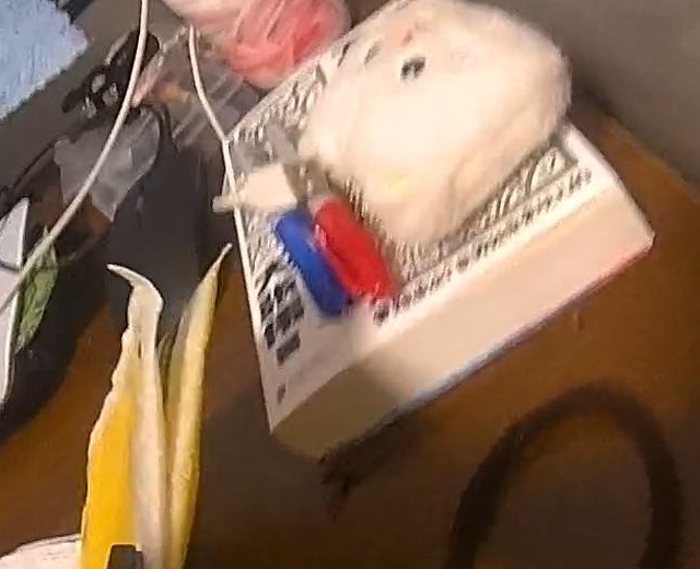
1. Please tell me the depth of the point at (469, 158) as seen from the camera.
[1] 111 millimetres
[2] 471 millimetres
[3] 54 millimetres
[4] 228 millimetres
4
2. Next, the distance between the point at (662, 459) and the point at (302, 39).
[1] 102 millimetres
[2] 160 millimetres
[3] 65 millimetres
[4] 251 millimetres
4
3. How far do you reckon the point at (12, 455) is from the point at (679, 473)?
[1] 489 millimetres
[2] 302 millimetres
2
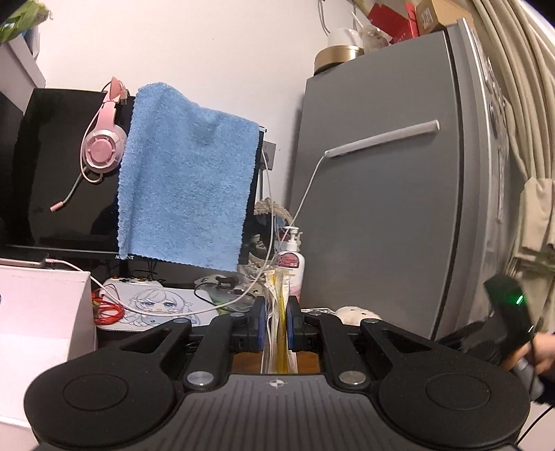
4. Please tell me the depth of the point at (443, 117) as seen from the camera.
[1] 364 millimetres
[2] 125 millimetres
[3] 255 millimetres
[4] 179 millimetres
1
5. Next, the distance between the point at (443, 117) and the point at (257, 285).
[1] 959 millimetres
[2] 196 millimetres
[3] 333 millimetres
[4] 565 millimetres
4
6. How far do you reckon the point at (203, 314) is from the point at (444, 315)?
[1] 59 millimetres
[2] 220 millimetres
[3] 114 millimetres
[4] 426 millimetres
4
